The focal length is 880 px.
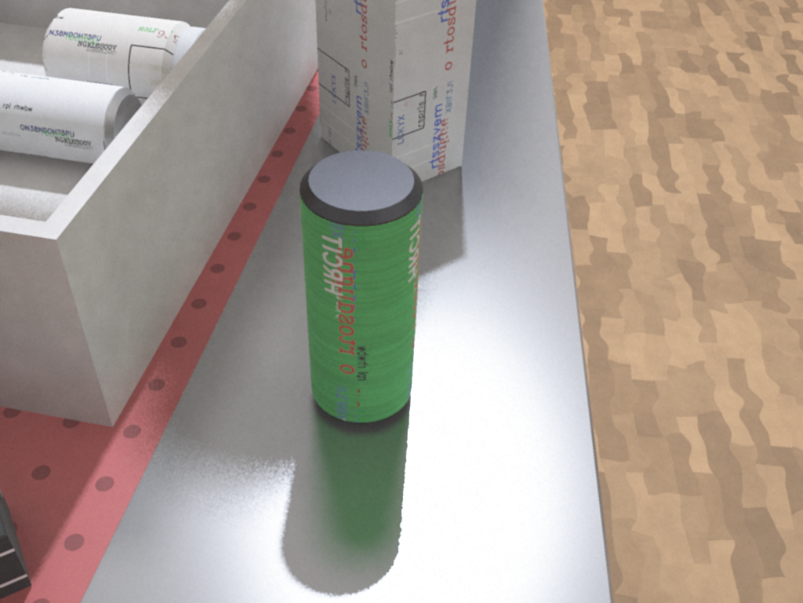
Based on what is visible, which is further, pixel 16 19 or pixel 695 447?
pixel 695 447

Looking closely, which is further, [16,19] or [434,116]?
[16,19]

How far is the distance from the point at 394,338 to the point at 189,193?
0.533 feet

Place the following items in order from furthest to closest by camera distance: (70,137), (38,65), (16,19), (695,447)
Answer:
(695,447) > (16,19) > (38,65) > (70,137)

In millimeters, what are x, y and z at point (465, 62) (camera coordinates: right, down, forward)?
(41, -154, 567)

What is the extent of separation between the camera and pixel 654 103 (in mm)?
2299

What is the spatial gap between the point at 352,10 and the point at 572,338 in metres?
0.24

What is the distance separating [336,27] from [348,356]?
0.843 ft

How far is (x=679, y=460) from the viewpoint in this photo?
144.3cm

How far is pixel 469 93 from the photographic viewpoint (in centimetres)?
70.0

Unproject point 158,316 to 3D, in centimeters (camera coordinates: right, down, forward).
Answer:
(-13.2, 0.8, 47.8)

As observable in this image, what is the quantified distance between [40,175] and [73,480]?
0.26 m

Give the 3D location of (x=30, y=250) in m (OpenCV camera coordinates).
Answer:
(-0.155, -0.021, 0.368)

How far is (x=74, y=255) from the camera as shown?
37.8 cm

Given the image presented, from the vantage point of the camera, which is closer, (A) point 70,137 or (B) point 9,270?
(B) point 9,270

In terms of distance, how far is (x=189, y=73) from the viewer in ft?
1.53

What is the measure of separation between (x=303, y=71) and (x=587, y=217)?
1.33 meters

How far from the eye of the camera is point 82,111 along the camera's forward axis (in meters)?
0.57

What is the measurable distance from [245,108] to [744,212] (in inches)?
64.46

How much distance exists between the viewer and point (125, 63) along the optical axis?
0.61m

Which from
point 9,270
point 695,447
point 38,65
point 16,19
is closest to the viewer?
point 9,270

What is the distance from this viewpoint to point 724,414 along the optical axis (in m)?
1.52

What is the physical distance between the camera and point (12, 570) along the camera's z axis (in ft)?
1.20
